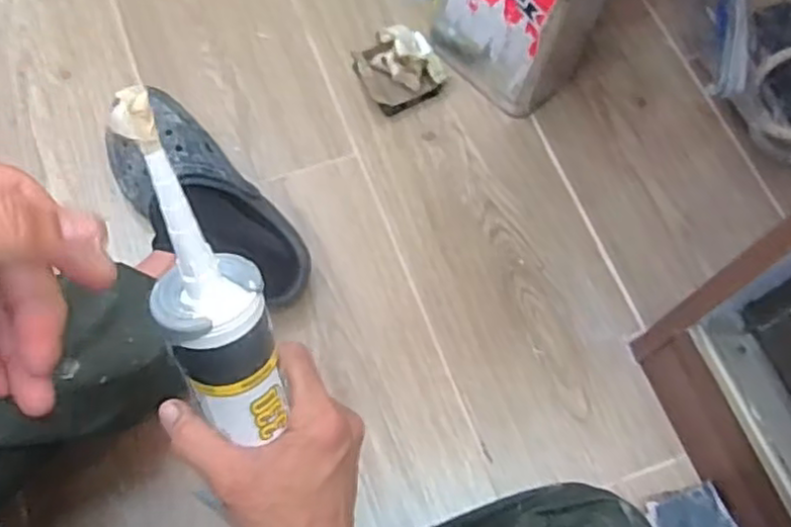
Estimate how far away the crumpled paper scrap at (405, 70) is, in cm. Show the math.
Endpoints: (380, 31), (417, 105)
True size ≈ 9.3 cm
Size in the image = √((417 − 380)² + (105 − 31)²) = 83 px
Focal length ≈ 710 px
Distance from the camera = focal length × true size / size in the image = 710 × 9.3 / 83 = 79.6 cm
